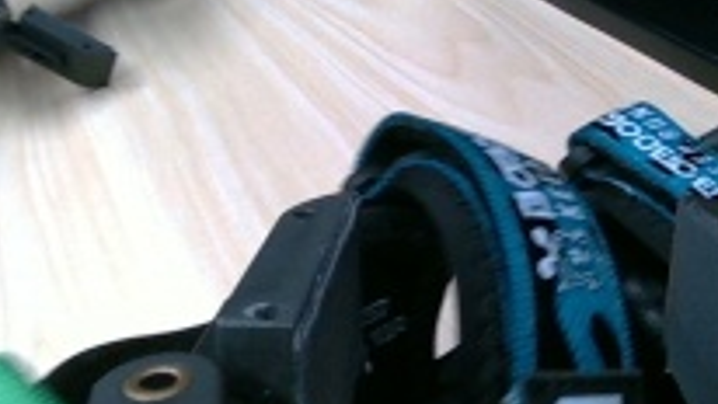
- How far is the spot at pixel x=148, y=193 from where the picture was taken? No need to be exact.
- From where the picture was taken, the spot at pixel x=148, y=193 is about 29 centimeters away.
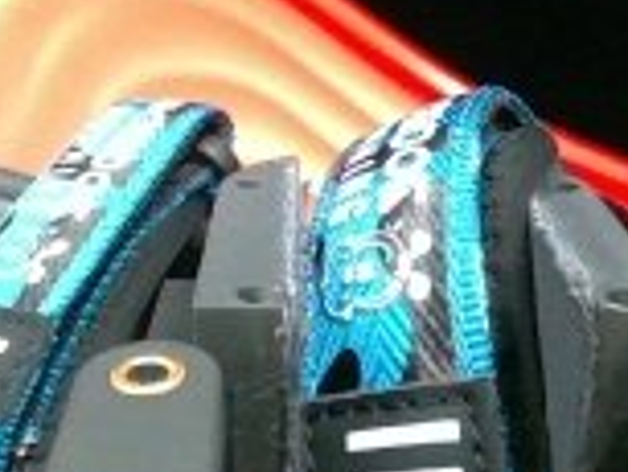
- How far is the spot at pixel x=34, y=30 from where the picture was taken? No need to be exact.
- From where the picture was taken, the spot at pixel x=34, y=30 is about 23 centimeters away.
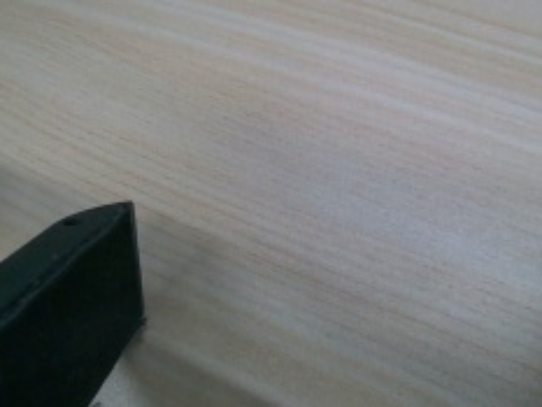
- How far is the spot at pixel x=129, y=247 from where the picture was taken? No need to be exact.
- From where the picture was taken, the spot at pixel x=129, y=247 is about 8 centimeters away.
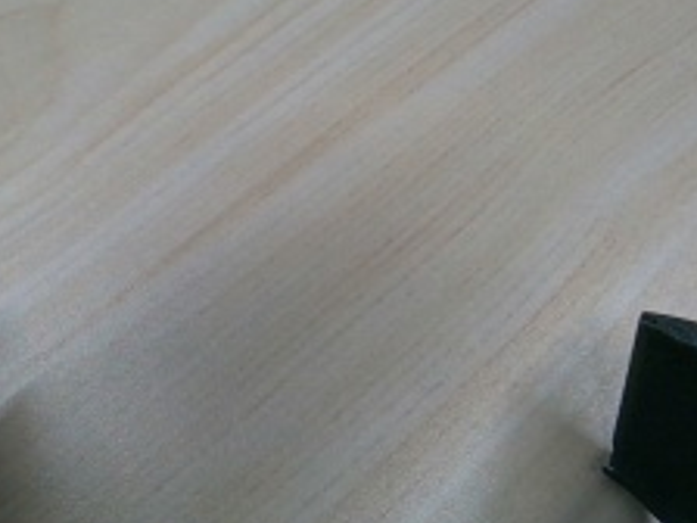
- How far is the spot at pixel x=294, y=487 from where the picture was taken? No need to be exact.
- From where the picture was taken, the spot at pixel x=294, y=487 is about 10 centimeters away.
